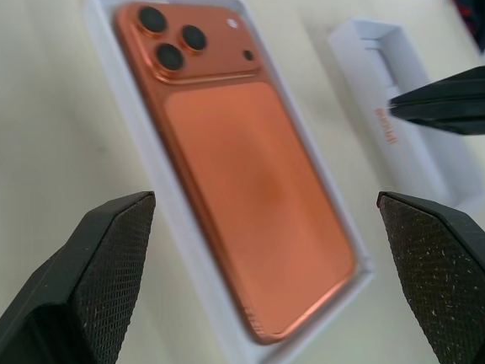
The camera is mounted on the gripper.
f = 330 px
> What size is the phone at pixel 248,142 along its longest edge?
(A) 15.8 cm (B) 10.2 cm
A
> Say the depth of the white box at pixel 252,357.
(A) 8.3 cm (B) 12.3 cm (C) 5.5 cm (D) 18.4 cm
B
